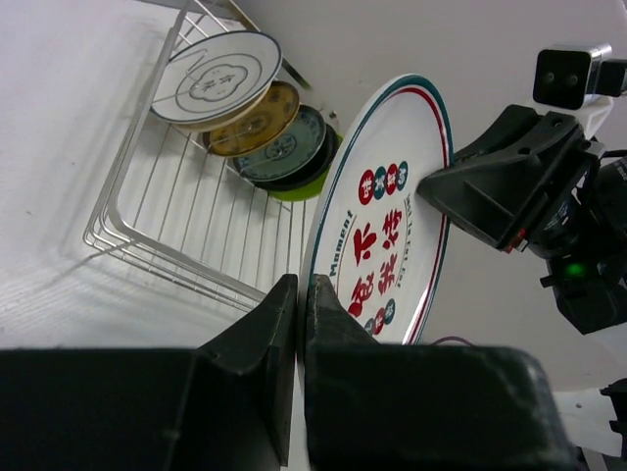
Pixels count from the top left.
Operator: What depth does the camera see point 25,322 at?
Robot: 31.1 cm
Operator: Depth-wise, which is further back, point 409,294 or point 89,233?
Robot: point 89,233
Operator: What's the camera's distance to point 267,79?
Robot: 45.2 cm
Operator: Compute the depth of point 186,80 in camera coordinates.
Robot: 50.6 cm
Operator: Report the depth value at point 287,148.
Robot: 55.0 cm
Operator: Could you tell me how far apart point 455,164 and point 186,80 really are?
Robot: 40.6 cm
Operator: What is the Euclidean distance between point 287,148 and point 267,79?
Robot: 11.5 cm
Operator: So how far is point 25,322 from point 409,294?
Robot: 30.8 cm
